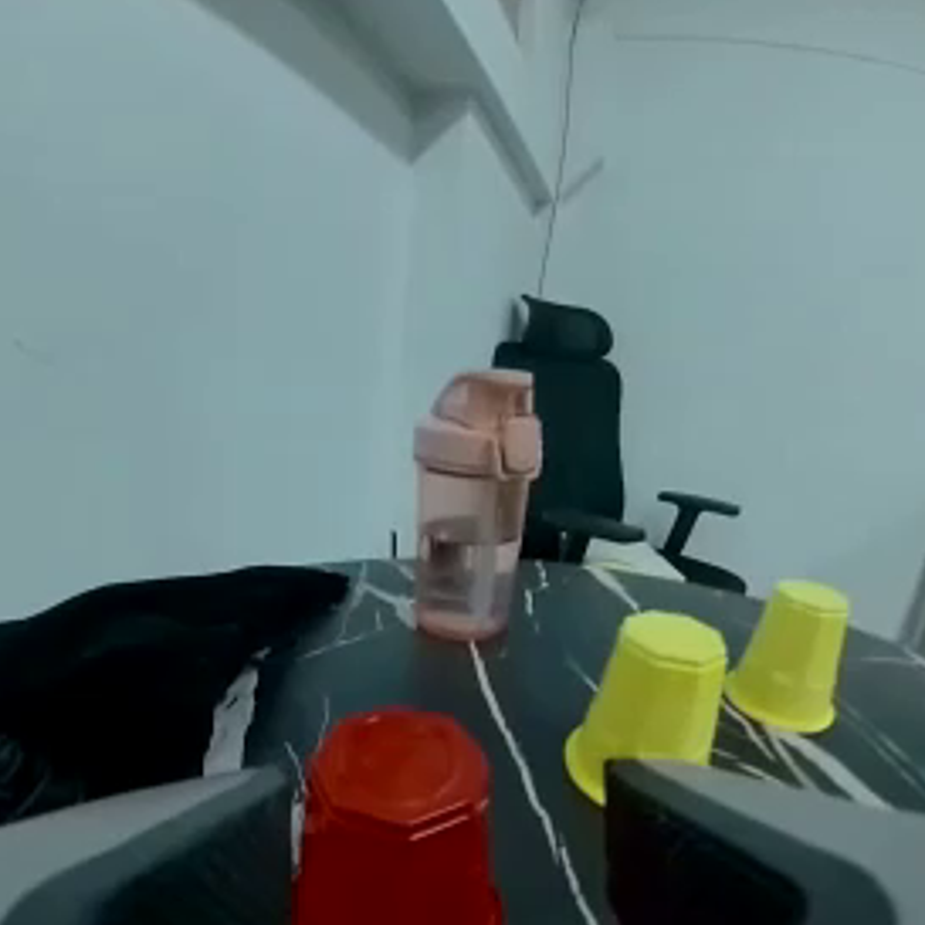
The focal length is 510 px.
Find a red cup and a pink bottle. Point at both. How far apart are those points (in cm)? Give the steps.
Red cup: pixel (394, 889), depth ≈ 11.0 cm
Pink bottle: pixel (476, 448), depth ≈ 30.8 cm
Difference in the image plane ≈ 13.6 cm
Depth difference = 30.8 - 11.0 = 19.8 cm
Distance = √(difference in the image plane² + depth difference²) = √(13.6² + 19.8²) = 24.0 cm
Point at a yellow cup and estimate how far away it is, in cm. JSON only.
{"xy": [655, 709], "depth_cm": 19.4}
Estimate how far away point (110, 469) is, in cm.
45.3
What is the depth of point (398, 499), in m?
1.043
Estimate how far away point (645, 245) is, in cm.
138.5
